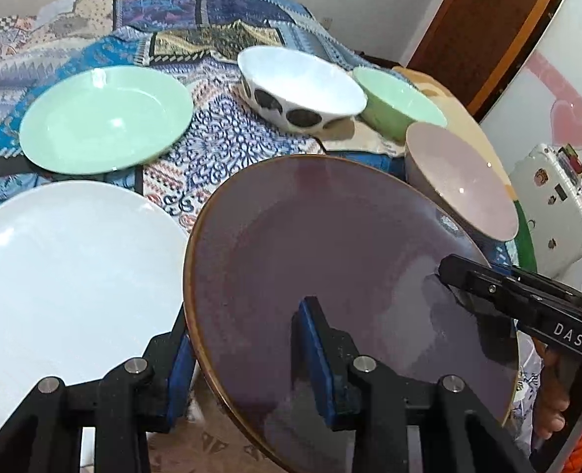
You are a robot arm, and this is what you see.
Measure how far the spot at pixel (328, 309) and the colourful patchwork cloth seen at (201, 11) are from each other. [inches] Number only.
24.9
Report the depth value at the round pale green plate seen at (102, 118). [inches] Number only.
9.6
Tell me the distance from the viewpoint to the big round white plate seen at (53, 296). [inches] Number only.
5.7
